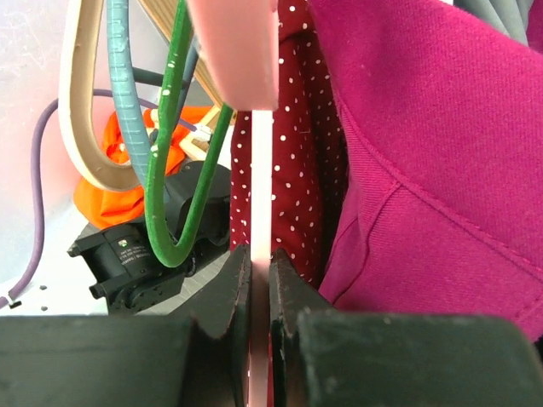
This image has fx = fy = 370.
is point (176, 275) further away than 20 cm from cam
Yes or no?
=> Yes
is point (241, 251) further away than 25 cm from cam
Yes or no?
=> No
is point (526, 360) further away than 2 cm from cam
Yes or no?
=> Yes
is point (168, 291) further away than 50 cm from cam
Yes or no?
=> No
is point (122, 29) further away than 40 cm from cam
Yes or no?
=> No
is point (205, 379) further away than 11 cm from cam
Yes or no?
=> No
